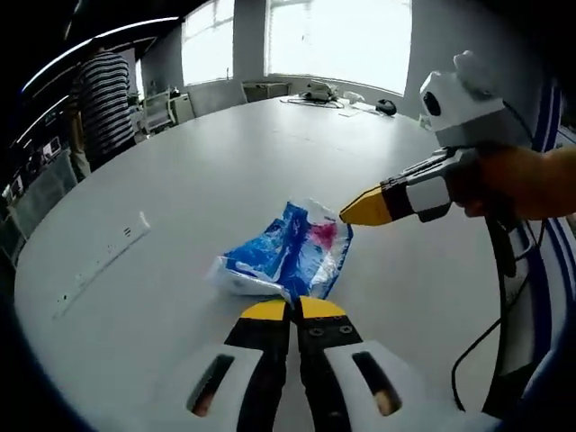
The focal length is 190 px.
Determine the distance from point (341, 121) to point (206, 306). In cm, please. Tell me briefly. Around 78.0 cm, point to point.
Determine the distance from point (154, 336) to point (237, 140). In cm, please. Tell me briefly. Around 49.3 cm, point to point.
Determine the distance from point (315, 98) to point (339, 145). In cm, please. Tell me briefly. Around 81.8 cm, point to point.
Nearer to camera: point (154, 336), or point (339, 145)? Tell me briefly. Point (154, 336), it seems.
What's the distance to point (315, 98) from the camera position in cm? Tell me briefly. Point (315, 98) sits about 108.1 cm away.
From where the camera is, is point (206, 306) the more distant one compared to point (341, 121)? No
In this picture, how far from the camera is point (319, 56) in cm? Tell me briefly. The depth is 160.2 cm.
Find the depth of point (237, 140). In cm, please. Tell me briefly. Depth: 49.0 cm.
